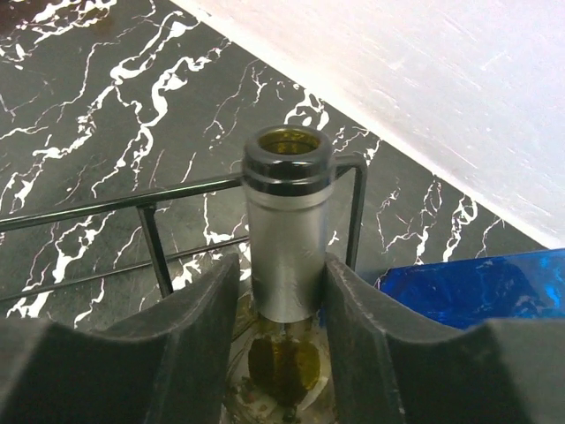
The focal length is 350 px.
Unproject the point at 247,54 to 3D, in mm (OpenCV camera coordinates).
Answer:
(-38, -173, 370)

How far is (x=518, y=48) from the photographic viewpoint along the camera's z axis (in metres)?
0.252

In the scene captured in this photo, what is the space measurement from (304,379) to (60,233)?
254 millimetres

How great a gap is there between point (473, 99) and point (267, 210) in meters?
0.287

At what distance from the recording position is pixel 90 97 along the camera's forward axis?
32.0 cm

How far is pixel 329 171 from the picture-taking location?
0.099 meters

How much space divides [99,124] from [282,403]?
29.3cm

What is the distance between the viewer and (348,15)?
294 mm

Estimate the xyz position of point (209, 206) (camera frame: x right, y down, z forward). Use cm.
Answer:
(-6.9, -0.9, 32.8)

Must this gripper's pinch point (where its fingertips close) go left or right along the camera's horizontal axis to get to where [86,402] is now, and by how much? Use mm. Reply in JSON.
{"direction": "left", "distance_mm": 16}

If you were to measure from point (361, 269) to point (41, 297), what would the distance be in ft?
0.938

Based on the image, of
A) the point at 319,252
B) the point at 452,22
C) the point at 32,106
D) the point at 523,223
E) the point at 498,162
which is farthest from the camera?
the point at 523,223

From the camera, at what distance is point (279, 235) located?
0.106 m

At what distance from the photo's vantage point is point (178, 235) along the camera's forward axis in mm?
315

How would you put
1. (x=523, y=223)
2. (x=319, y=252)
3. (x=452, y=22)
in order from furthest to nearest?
(x=523, y=223)
(x=452, y=22)
(x=319, y=252)

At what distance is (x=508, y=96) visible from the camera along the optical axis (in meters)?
0.288

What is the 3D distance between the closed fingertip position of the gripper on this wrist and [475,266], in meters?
0.170

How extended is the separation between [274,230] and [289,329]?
4.6 cm

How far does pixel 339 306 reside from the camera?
8.7cm

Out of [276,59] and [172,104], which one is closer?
[172,104]

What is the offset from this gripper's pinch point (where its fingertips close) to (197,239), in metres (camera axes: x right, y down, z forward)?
(-0.077, 0.003, 0.169)

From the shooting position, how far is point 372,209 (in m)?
0.370

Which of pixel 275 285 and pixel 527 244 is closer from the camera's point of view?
pixel 275 285

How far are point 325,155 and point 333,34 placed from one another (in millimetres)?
267

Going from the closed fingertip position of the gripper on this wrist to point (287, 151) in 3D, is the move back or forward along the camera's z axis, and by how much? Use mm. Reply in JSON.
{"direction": "back", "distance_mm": 42}

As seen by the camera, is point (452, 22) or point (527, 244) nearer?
point (452, 22)

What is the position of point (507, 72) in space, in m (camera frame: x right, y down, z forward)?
(0.178, -0.113, 0.271)
